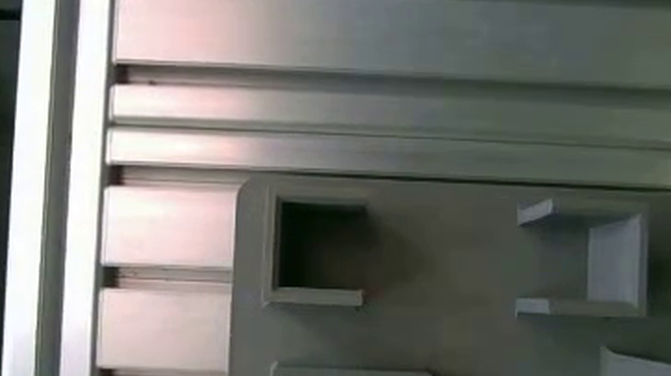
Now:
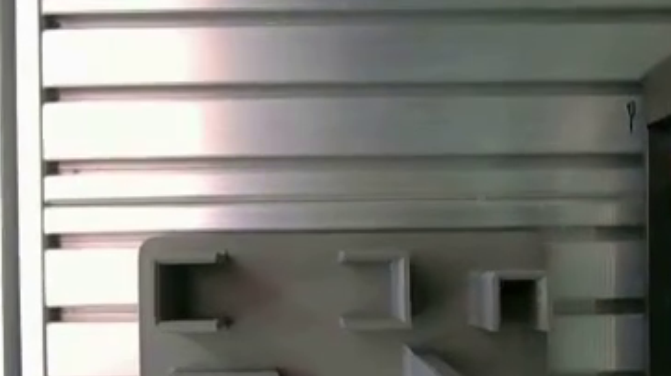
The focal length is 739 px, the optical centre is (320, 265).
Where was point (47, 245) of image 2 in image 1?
[108, 181]
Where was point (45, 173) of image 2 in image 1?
[111, 83]
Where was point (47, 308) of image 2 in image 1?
[102, 267]
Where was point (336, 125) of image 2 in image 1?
[517, 39]
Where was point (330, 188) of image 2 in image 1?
[505, 124]
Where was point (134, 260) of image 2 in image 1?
[231, 207]
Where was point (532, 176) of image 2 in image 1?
out of view
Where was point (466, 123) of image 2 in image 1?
out of view
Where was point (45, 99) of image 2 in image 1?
out of view
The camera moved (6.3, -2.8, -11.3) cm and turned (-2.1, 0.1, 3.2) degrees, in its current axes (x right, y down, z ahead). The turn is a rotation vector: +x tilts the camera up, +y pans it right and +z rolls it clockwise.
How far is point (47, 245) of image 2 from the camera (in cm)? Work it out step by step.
Same point in image 1: (108, 181)
Lens distortion: small
Without the rotation = (108, 181) rotated by (2.1, -0.1, -3.2) degrees = (100, 165)
Shift in y = 165 − 245 = -80 px
Pixels from centre = 165 − 265 = -100 px
Depth = (focal length × move down − pixels from centre × move ahead) ÷ shift = (739 × (-2.8) − (-100) × (-11.3)) ÷ (-80) = (-2069.2 − 1130) ÷ (-80) = -3199.2 ÷ (-80) = 40.0 cm
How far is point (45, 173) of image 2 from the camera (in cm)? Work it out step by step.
Same point in image 1: (111, 83)
Lens distortion: small
Without the rotation = (111, 83) rotated by (2.1, -0.1, -3.2) degrees = (97, 66)
Shift in y = 66 − 173 = -107 px
Pixels from centre = 66 − 265 = -199 px
Depth = (focal length × move down − pixels from centre × move ahead) ÷ shift = (739 × (-2.8) − (-199) × (-11.3)) ÷ (-107) = (-2069.2 − 2248.7) ÷ (-107) = -4317.9 ÷ (-107) = 40.4 cm
